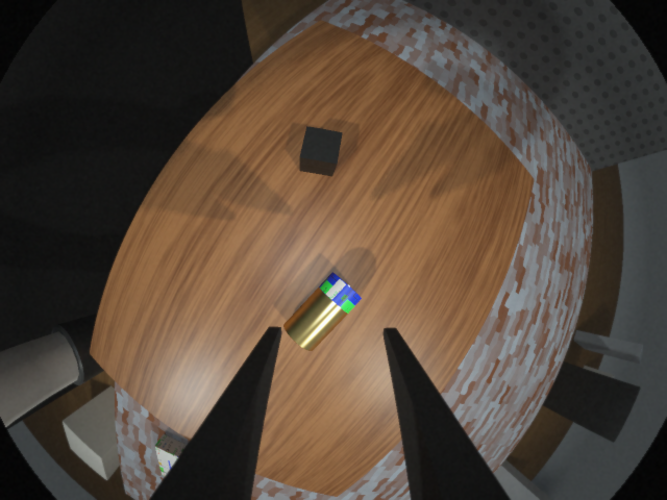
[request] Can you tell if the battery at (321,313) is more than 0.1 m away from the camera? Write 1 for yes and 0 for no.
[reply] 1
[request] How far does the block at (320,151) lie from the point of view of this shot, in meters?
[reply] about 0.177 m
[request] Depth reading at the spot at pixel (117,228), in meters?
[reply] about 0.409 m
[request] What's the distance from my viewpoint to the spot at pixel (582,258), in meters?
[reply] about 0.276 m
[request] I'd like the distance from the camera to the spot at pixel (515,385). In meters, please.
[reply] about 0.241 m
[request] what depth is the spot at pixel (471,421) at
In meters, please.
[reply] about 0.228 m
